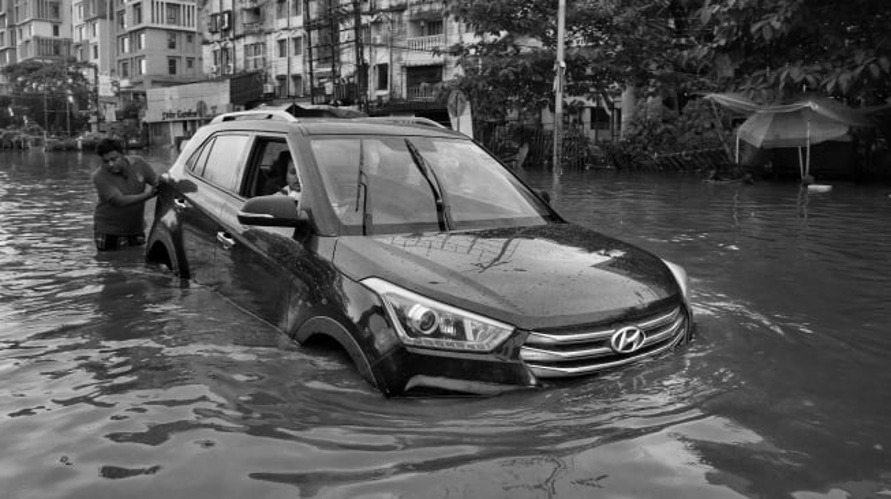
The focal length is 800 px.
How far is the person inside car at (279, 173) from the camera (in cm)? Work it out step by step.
Edges: (283, 150), (272, 194)
Actual size: about 28.3 cm
Size in the image = sqrt((283 - 272)^2 + (194 - 150)^2) = 45 px
Distance from the camera = focal length * actual size / size in the image = 800 * 28.3 / 45 = 503.1 cm
